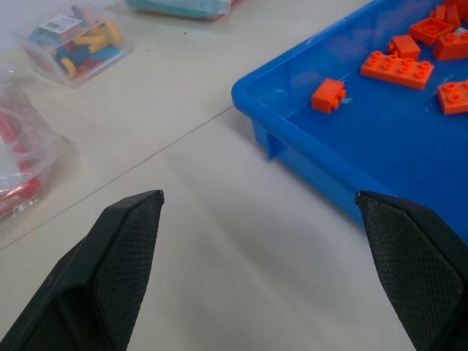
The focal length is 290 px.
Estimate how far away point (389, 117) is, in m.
0.256
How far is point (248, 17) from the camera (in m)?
0.426
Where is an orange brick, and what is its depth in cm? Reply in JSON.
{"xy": [410, 73], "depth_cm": 27.4}
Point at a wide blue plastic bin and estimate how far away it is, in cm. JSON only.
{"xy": [389, 142], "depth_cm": 24.0}
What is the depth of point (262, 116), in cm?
21.5
